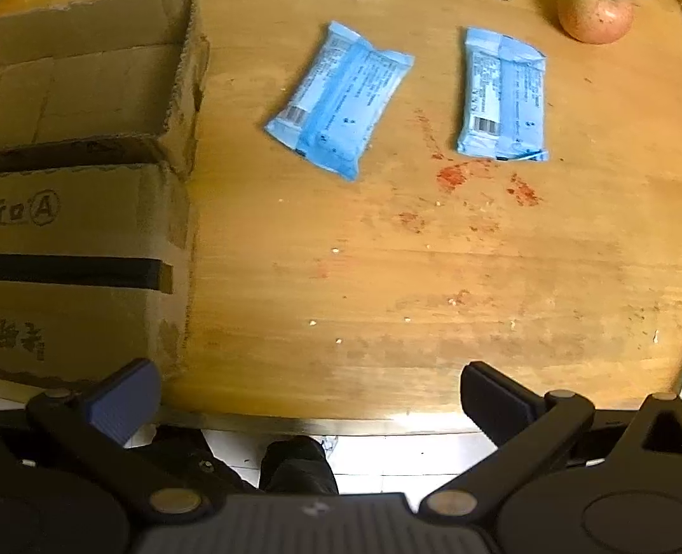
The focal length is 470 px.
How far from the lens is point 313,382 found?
0.327 meters

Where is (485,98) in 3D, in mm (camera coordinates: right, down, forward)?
(120, -144, 353)

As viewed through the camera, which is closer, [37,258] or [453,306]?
[37,258]

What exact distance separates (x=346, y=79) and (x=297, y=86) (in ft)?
0.149

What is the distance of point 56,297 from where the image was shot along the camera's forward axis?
0.782 feet

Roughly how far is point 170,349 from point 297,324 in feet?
0.310

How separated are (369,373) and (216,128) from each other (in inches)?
8.67

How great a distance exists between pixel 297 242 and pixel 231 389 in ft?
0.381

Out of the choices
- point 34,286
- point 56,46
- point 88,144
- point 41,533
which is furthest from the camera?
point 56,46

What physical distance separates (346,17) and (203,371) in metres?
0.320

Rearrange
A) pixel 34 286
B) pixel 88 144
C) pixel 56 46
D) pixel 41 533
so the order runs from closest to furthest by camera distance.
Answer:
pixel 41 533 < pixel 34 286 < pixel 88 144 < pixel 56 46

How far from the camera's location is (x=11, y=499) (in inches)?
1.88

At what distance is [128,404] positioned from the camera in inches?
4.17

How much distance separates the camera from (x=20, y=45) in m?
0.315

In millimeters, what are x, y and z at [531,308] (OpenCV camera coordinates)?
(148, 26, 347)

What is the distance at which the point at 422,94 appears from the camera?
36.7 centimetres

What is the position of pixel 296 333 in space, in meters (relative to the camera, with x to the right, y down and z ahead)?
(-0.031, 0.040, 0.331)

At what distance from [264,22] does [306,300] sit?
24.5 centimetres

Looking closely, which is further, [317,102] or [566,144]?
[566,144]

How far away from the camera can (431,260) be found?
346 mm

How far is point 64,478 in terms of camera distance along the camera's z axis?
0.055 m

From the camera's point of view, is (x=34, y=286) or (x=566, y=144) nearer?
(x=34, y=286)

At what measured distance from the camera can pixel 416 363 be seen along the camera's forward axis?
0.334 m
